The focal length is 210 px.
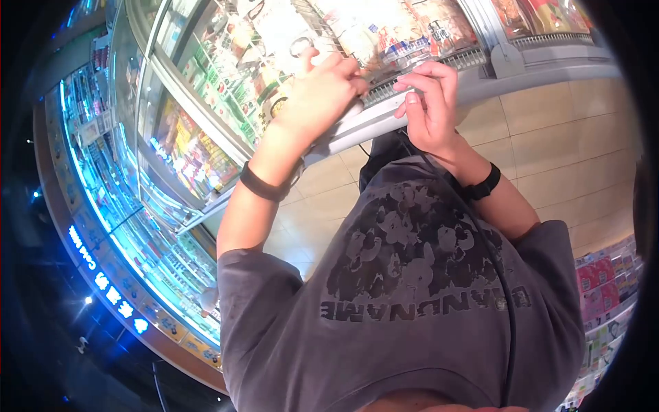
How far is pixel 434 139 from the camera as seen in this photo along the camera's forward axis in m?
0.239

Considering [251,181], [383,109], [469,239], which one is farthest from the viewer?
[383,109]

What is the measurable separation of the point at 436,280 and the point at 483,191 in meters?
0.167

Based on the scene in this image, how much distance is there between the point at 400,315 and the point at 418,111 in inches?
9.10

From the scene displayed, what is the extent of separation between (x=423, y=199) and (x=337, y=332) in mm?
279

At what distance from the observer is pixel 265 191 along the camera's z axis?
0.922 feet

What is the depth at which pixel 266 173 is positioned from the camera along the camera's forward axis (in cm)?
27.4

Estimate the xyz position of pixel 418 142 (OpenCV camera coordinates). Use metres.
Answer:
(0.123, -0.089, 0.258)

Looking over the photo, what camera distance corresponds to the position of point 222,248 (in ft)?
1.012

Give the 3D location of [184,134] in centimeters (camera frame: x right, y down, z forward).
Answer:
(-97.4, -50.2, 113.0)

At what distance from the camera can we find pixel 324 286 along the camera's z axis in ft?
0.801

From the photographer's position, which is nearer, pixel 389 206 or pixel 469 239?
pixel 469 239

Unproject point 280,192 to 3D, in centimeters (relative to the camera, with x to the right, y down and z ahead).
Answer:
(-6.8, -2.2, 30.1)

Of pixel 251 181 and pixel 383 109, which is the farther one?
pixel 383 109

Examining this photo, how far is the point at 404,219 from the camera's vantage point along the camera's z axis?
0.317 meters

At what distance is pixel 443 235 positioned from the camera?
249 millimetres

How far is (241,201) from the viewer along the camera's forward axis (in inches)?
11.13

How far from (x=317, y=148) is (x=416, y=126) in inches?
9.56

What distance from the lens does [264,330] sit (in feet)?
0.702

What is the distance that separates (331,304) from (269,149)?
0.681 feet

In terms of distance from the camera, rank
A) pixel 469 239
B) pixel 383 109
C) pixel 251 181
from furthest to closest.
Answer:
1. pixel 383 109
2. pixel 251 181
3. pixel 469 239

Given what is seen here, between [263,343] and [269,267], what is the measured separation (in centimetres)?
12.0
